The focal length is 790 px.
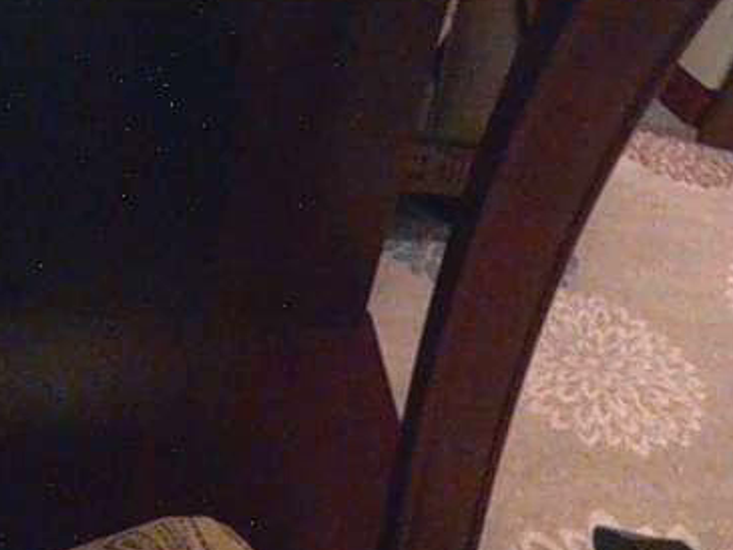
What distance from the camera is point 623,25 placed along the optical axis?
0.38 metres

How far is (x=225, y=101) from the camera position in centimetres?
70.0

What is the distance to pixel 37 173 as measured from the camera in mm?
696

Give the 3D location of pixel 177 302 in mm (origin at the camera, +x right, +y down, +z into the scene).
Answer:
(-195, 29, 816)

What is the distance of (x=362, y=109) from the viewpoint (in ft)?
2.46

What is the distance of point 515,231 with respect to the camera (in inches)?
17.56

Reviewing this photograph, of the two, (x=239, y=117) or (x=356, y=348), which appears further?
(x=356, y=348)

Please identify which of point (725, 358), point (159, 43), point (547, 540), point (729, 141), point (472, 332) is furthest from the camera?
point (729, 141)

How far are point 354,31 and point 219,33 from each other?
11.7 centimetres

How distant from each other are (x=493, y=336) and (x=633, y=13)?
199mm

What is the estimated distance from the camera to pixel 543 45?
0.39 m

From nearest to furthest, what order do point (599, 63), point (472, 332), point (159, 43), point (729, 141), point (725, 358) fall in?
point (599, 63) < point (472, 332) < point (159, 43) < point (725, 358) < point (729, 141)

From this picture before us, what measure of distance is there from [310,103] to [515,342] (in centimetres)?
33.8

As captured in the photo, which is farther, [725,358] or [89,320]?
[725,358]

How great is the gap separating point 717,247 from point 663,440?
0.57 metres

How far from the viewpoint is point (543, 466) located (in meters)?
0.89

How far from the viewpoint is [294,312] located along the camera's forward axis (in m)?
0.86

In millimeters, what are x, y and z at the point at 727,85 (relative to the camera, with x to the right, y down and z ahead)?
(799, -417, 1776)

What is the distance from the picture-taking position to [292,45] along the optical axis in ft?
2.27

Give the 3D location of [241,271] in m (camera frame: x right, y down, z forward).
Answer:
(-0.128, -0.002, 0.818)

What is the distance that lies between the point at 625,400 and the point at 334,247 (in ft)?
1.51

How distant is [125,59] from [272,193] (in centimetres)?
18.6

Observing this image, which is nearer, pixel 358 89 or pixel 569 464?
pixel 358 89
